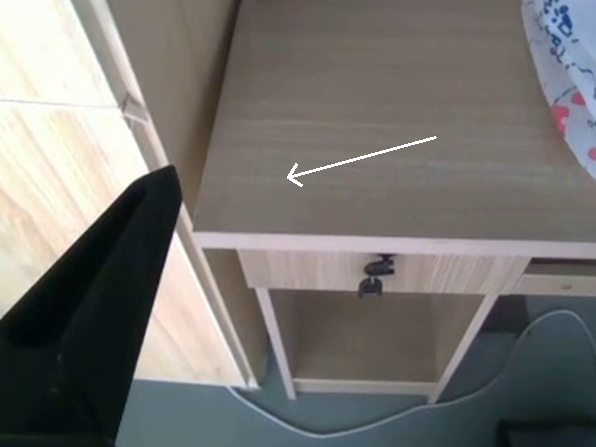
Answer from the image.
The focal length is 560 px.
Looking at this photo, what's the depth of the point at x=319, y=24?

580 millimeters

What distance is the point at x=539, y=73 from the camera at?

506 millimeters

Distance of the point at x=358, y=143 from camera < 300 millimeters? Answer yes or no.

no

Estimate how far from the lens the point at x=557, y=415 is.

965 millimeters

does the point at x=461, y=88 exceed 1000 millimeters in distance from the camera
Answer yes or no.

no

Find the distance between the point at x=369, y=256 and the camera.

476 millimeters

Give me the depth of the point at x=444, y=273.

512 millimeters

